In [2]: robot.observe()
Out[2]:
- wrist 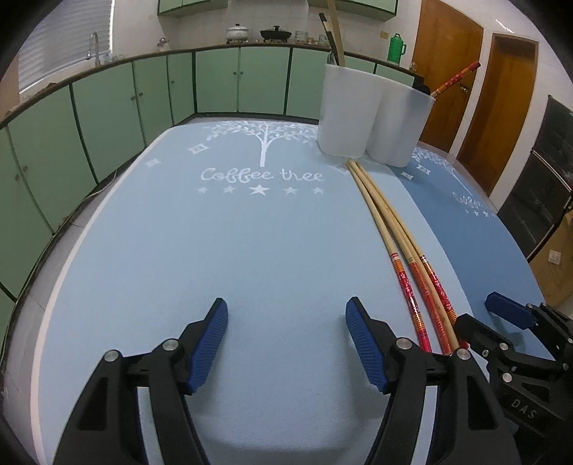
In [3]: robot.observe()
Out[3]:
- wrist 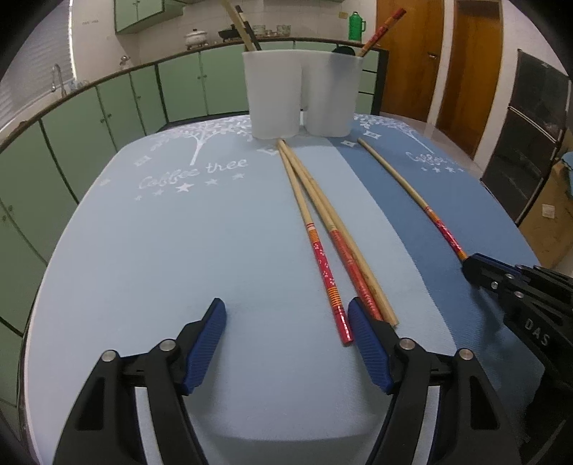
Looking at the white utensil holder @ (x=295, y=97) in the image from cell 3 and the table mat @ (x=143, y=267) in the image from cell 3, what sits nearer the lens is the table mat.
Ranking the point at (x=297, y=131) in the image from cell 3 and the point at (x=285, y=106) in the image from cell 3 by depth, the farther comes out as the point at (x=297, y=131) in the image from cell 3.
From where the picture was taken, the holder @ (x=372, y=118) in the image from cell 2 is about 23.5 cm away.
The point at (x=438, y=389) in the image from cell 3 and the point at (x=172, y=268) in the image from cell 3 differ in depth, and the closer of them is the point at (x=438, y=389) in the image from cell 3.
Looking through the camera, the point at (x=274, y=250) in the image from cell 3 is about 15.3 cm away.
